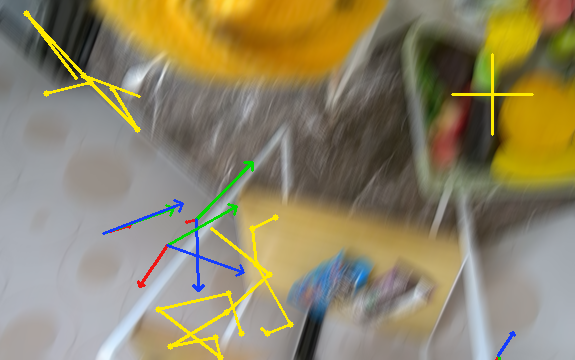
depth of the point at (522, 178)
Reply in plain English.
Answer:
317 millimetres.
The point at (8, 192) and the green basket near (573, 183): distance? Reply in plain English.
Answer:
About 792 millimetres, straight-line.
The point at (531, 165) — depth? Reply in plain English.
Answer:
306 millimetres or so.
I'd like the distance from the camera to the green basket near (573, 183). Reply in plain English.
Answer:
307 millimetres.
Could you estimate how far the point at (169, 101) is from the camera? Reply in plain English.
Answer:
Close to 573 millimetres.
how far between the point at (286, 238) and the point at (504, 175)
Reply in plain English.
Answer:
Around 287 millimetres.
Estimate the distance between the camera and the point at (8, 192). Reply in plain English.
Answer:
The camera is 528 millimetres from the point at (8, 192).
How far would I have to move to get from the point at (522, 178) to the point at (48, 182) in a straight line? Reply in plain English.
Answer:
It comes to 716 millimetres.
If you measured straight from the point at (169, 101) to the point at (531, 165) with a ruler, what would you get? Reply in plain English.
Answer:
They're about 575 millimetres apart.
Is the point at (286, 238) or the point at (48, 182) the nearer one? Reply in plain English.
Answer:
The point at (286, 238), it seems.
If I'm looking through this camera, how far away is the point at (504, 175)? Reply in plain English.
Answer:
330 millimetres, roughly.
